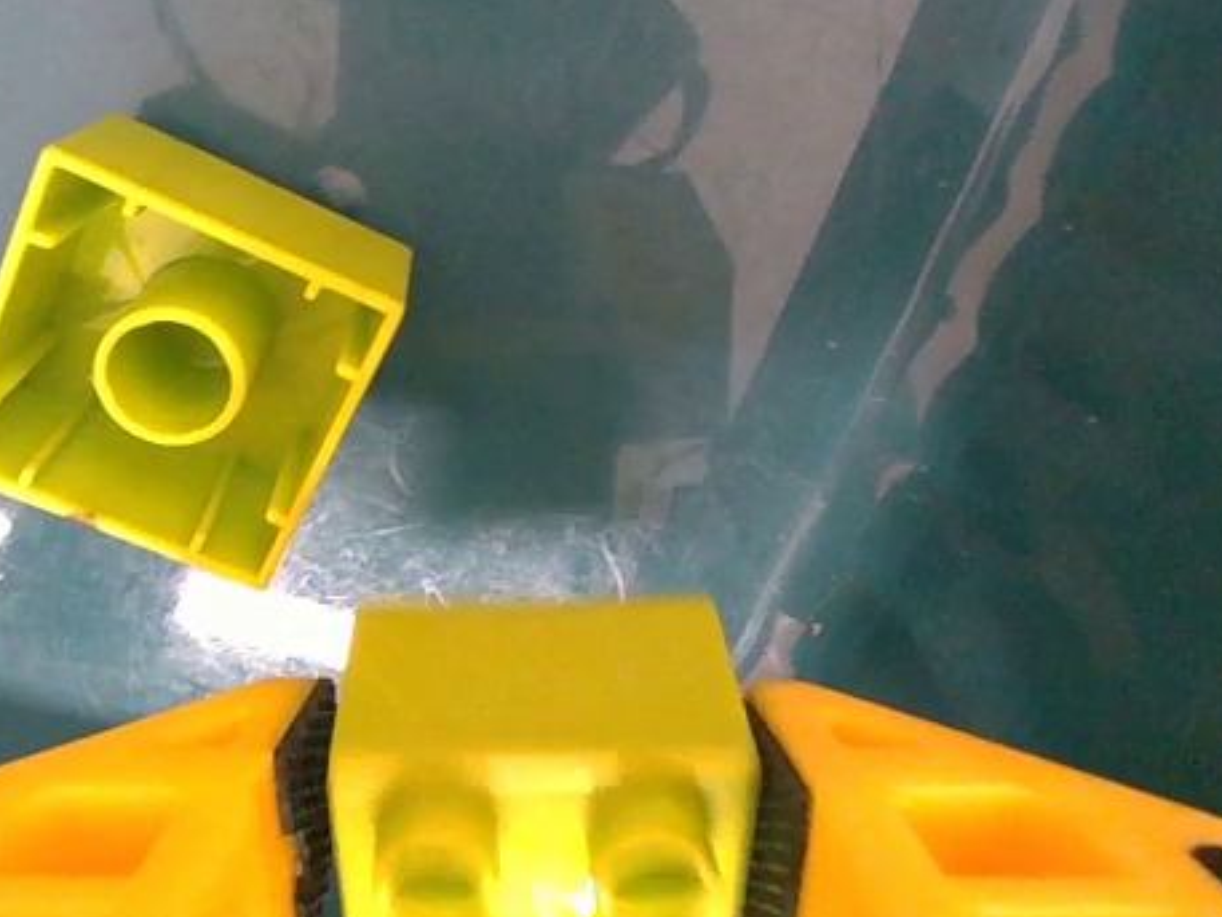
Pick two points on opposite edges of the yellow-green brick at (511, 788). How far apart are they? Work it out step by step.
True size ≈ 3.1 cm
Opposite edges: (332, 788), (755, 788)
Size in the image = 755 − 332 = 423 px
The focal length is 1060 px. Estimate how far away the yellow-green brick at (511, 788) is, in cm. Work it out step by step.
Distance = focal length × true size ÷ size in the image = 1060 × 3.1 ÷ 423 = 7.8 cm
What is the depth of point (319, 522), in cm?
12.1
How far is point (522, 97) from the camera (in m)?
0.105
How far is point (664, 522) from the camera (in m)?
0.123
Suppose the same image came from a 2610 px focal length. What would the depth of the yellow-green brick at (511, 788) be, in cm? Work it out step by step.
Distance = focal length × true size ÷ size in the image = 2610 × 3.1 ÷ 423 = 19.1 cm
